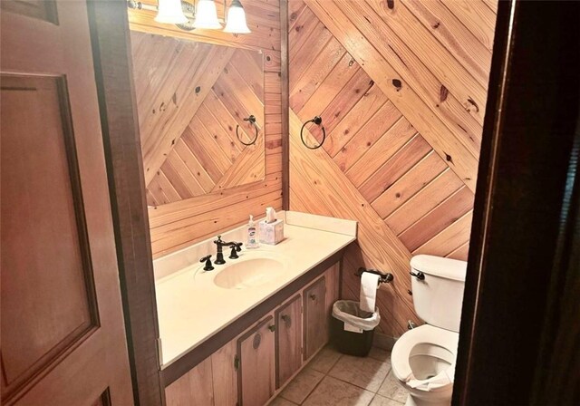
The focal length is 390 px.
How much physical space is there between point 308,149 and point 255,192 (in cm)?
47

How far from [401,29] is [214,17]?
1025 mm

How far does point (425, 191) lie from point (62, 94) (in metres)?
1.99

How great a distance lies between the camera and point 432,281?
2.12 meters

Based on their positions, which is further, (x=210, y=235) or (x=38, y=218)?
(x=210, y=235)

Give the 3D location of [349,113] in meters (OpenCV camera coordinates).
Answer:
(0.37, -0.56, 2.42)

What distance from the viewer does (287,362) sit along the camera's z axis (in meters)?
2.16

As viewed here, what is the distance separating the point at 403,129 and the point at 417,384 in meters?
1.36

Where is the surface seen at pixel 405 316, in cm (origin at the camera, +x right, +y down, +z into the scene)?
(74, 73, 248)

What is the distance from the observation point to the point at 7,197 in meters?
0.60

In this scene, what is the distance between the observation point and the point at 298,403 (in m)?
2.17

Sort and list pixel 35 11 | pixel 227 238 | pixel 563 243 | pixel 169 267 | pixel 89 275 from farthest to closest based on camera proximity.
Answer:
pixel 227 238, pixel 169 267, pixel 89 275, pixel 35 11, pixel 563 243

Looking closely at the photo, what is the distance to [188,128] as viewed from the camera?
203cm

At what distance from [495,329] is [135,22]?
1797mm

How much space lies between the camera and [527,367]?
1.43ft

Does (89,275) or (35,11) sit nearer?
(35,11)

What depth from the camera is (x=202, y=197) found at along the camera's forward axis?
215 centimetres

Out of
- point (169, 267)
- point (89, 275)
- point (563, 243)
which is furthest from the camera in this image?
point (169, 267)

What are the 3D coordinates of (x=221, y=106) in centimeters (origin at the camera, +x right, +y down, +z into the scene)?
(-39, -55, 222)

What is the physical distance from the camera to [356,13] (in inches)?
89.4

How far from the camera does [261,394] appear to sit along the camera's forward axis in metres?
1.97

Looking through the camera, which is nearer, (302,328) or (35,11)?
(35,11)

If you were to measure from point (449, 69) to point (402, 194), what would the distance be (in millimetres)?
737
